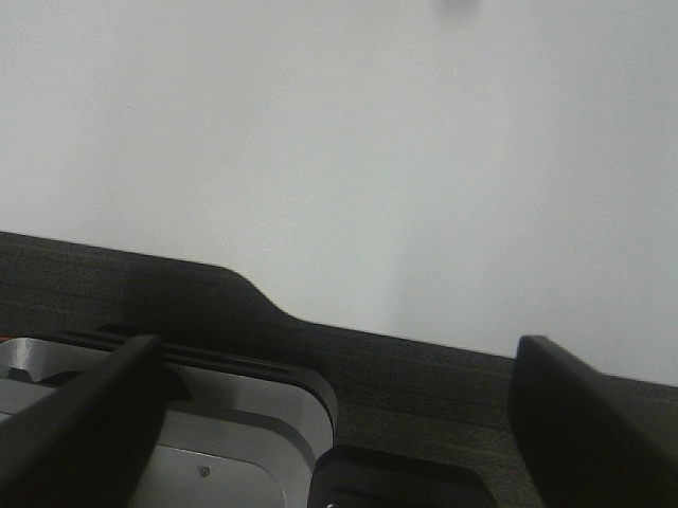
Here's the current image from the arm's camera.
The distance from the camera to point (9, 24) is 13.9 inches.
The scene depth at point (541, 20) is 12.6 inches.
Of point (38, 191) and point (361, 423), the lower depth value goes to point (38, 191).
Seen from the camera, point (55, 273) lies at a depth of 46.2 inches.
Between point (9, 24) and point (602, 417), the distance is 16.1 inches.
The range from the camera to point (602, 417) is 3.4 inches.
Point (142, 112) is at a depth of 13.4 inches.
Point (541, 20) lies at a distance from point (55, 273) of about 45.3 inches.
